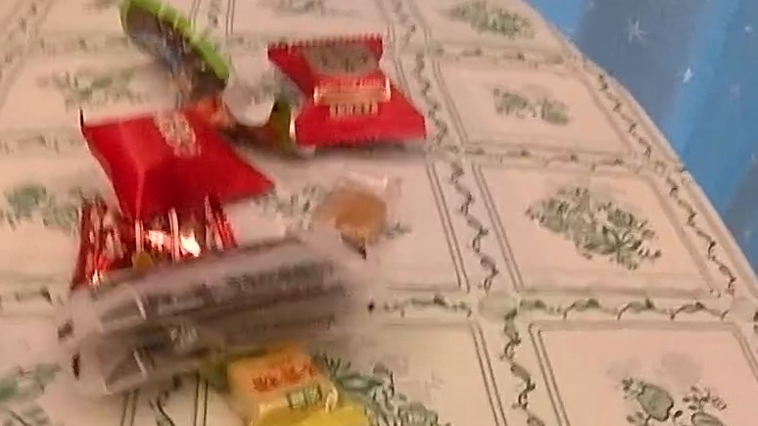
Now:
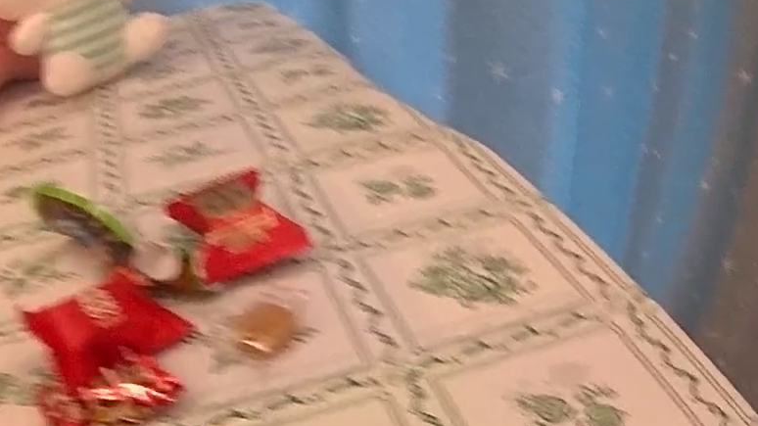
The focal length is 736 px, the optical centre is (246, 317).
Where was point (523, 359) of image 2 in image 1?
[634, 335]
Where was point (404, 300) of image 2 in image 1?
[516, 227]
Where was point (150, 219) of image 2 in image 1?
[247, 61]
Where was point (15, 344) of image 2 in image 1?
[57, 157]
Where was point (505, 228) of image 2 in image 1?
[639, 185]
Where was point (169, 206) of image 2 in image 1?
[274, 51]
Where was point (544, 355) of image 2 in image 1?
[658, 338]
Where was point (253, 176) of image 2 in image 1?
[377, 43]
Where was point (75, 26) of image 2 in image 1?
out of view
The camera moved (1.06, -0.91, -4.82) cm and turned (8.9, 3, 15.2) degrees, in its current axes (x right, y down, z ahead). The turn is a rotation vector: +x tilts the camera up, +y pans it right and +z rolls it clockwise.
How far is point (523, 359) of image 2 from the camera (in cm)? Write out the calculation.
Match in image 1: (634, 335)
Lens distortion: too large to triangulate
Depth ≈ 27.1 cm
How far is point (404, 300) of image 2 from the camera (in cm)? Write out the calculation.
Match in image 1: (516, 227)
Lens distortion: too large to triangulate
Depth ≈ 31.2 cm
